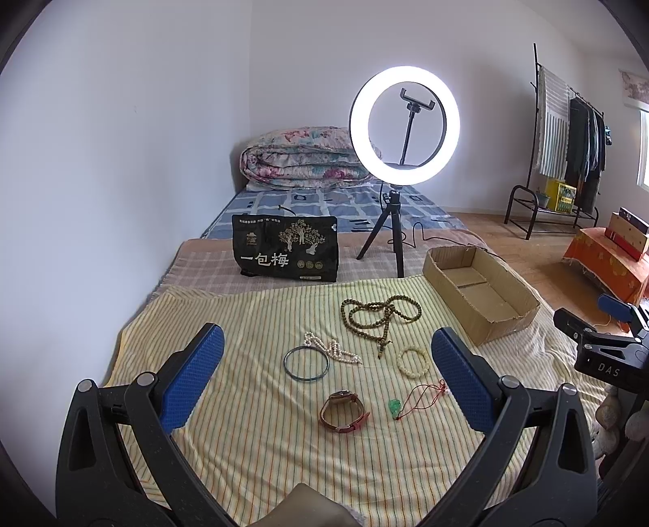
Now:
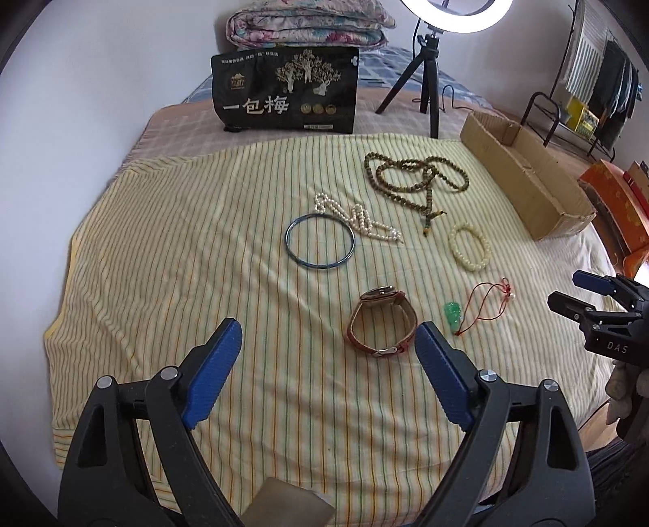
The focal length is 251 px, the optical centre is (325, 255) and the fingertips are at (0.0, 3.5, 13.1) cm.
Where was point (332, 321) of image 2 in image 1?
[311, 411]
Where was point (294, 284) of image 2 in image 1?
[288, 389]
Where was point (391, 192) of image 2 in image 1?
[357, 329]
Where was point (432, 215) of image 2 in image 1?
[385, 343]
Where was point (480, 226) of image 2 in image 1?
[425, 345]
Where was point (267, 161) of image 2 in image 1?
[273, 305]
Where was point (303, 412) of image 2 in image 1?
[290, 462]
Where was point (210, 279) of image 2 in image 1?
[234, 383]
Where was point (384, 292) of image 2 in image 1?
[343, 394]
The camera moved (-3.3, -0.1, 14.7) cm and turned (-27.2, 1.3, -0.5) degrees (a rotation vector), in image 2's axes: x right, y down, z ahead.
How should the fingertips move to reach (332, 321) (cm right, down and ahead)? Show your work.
Match in image 1: (311, 411)
Lens distortion: too large to triangulate
Estimated depth ≈ 20.7 cm
Right of the camera ≈ 0.6 cm
Down from the camera ≈ 5.6 cm
Offset = (right, down, depth) − fingertips = (0.6, 5.6, 20.7) − (0.0, 3.5, 13.1) = (0.6, 2.1, 7.6) cm
Between the fingers? no
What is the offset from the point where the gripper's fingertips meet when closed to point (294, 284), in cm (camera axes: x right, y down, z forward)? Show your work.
Match in image 1: (288, 389)
Lens distortion: too large to triangulate
Estimated depth ≈ 22.4 cm
Right of the camera = (x − centre x) × depth / focal length = (294 − 325) × 22.4 / 251 = -2.8 cm
Down from the camera = (y − centre y) × depth / focal length = (284 − 255) × 22.4 / 251 = 2.6 cm
Offset = (right, down, depth) − fingertips = (-2.8, 2.6, 22.4) − (0.0, 3.5, 13.1) = (-2.8, -0.9, 9.3) cm
Between the fingers? no
